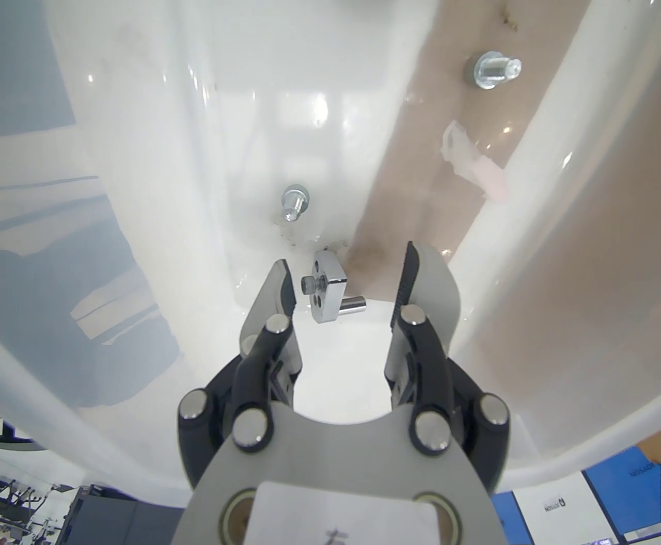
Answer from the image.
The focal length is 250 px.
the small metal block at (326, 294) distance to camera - 12.7 cm.
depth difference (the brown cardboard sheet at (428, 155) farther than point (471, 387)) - 4.3 cm.
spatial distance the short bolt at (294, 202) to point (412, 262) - 6.2 cm.
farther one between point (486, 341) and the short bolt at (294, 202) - Point (486, 341).
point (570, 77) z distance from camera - 10.0 cm.
